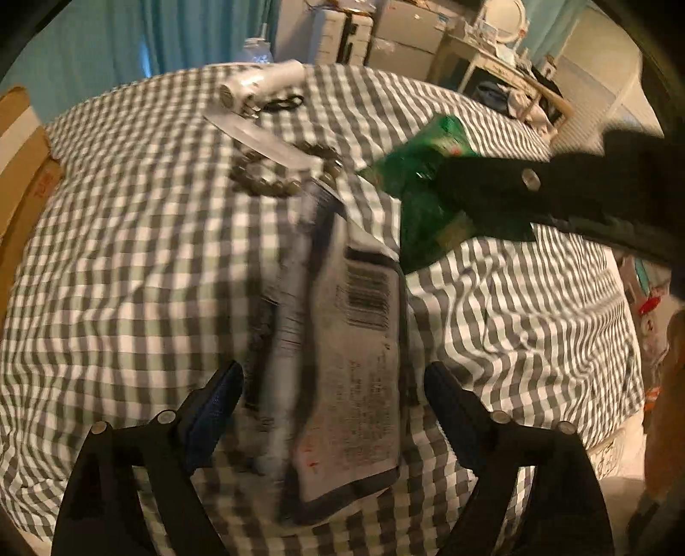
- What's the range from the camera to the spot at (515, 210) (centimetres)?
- around 6.4 cm
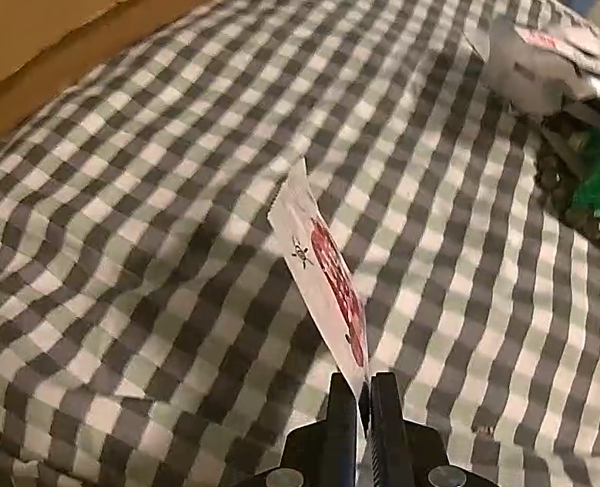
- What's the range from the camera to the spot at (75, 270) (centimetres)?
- around 17.8 cm
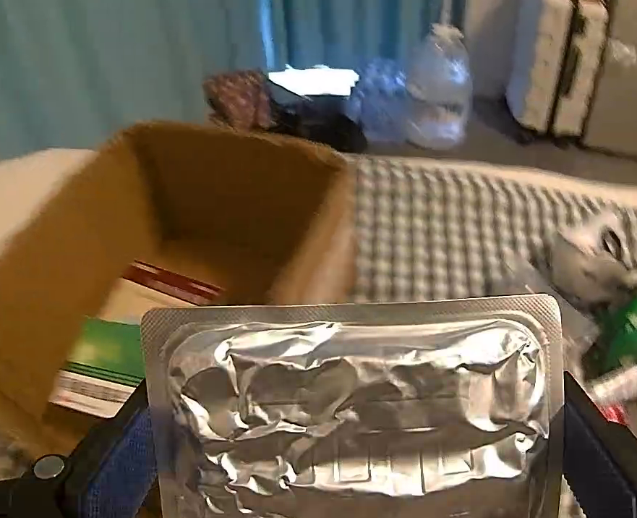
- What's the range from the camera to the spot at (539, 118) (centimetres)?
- around 154.0 cm
